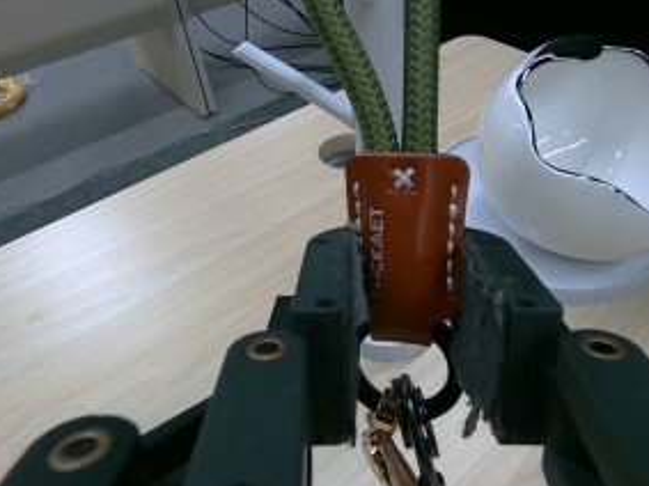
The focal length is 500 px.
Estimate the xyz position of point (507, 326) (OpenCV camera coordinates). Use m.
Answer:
(0.027, 0.012, 0.071)

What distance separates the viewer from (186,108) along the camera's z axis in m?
2.151

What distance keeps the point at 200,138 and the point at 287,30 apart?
0.787 meters

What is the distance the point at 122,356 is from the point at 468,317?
0.884 ft

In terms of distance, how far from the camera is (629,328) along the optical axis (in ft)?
0.901

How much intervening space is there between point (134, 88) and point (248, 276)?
7.421 feet

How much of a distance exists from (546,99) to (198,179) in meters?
0.279

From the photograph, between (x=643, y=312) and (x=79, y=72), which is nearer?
(x=643, y=312)

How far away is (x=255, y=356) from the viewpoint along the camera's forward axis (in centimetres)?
6.7

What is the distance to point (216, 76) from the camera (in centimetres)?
231.0

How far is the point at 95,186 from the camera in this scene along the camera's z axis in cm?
182.8

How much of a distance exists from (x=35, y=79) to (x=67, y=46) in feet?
3.371

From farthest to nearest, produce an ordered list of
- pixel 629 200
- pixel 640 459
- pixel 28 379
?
1. pixel 28 379
2. pixel 629 200
3. pixel 640 459

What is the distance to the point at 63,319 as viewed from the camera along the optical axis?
0.333m

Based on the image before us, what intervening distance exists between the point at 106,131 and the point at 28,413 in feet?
6.588

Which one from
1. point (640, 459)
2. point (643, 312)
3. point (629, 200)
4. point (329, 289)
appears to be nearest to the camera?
point (640, 459)

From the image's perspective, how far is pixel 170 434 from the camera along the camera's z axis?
67 millimetres

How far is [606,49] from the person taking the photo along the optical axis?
0.286m

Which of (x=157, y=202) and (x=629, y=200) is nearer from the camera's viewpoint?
(x=629, y=200)

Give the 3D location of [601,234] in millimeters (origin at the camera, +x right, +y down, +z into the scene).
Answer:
(145, -4, 249)

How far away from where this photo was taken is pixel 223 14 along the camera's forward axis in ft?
8.446

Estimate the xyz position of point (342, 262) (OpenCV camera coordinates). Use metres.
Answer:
(0.003, 0.003, 0.085)

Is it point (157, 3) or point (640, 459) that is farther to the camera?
point (157, 3)
